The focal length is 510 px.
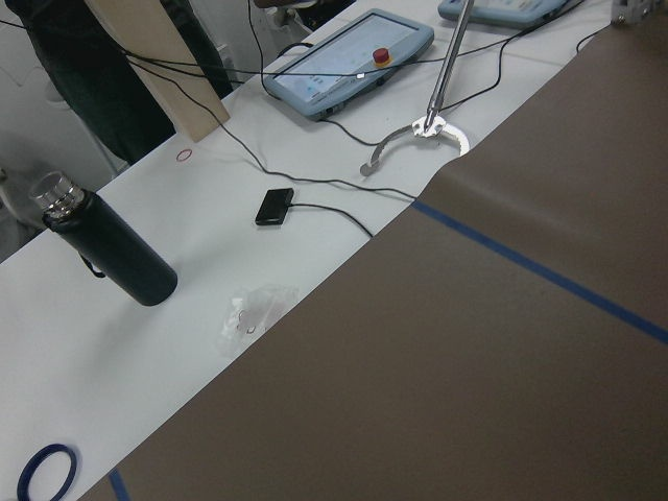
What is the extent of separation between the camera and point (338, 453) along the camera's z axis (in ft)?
1.253

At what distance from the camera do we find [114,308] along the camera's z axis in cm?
68.3

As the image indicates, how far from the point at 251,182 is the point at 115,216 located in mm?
228

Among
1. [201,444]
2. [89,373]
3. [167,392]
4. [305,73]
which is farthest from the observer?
[305,73]

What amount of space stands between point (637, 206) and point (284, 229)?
0.420m

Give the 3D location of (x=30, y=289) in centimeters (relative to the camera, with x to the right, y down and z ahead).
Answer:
(-53.8, 6.1, 78.7)

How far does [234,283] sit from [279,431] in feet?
0.866

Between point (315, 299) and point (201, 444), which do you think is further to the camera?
point (315, 299)

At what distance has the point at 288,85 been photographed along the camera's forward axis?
895 mm

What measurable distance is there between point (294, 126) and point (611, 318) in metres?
0.610

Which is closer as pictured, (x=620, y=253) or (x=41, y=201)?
(x=620, y=253)

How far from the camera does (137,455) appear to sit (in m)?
0.448

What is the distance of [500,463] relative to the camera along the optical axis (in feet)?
1.106

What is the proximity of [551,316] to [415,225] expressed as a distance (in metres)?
0.166

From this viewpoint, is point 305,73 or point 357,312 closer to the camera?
point 357,312

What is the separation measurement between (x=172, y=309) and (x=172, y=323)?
0.024 metres

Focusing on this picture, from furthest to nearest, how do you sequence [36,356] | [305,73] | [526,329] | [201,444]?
[305,73]
[36,356]
[201,444]
[526,329]

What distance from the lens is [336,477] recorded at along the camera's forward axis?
1.216 feet

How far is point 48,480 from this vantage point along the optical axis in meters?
0.535

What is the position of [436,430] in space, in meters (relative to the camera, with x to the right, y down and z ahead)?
(0.043, 0.129, 0.366)

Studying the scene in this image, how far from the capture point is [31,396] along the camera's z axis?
636 mm

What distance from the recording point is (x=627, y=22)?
633 millimetres

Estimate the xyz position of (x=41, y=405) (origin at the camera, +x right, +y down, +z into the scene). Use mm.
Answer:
(-411, 190, 620)
